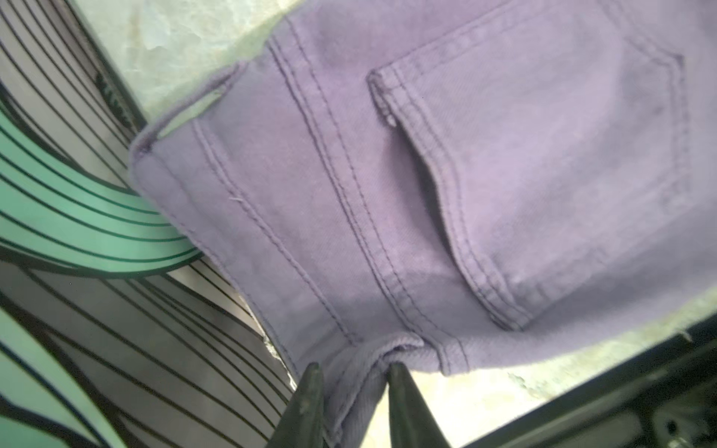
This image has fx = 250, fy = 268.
> Find the distance between the spot at pixel (407, 431) and the camera. Measure in mm.
Close to 65 mm.
> How far does the spot at pixel (236, 152) lie from the point of view of this shot? Measure in mm.
That's 110 mm.
> Can you tell how far the spot at pixel (614, 430) is from the camera? Measure in mm.
167 mm from the camera.
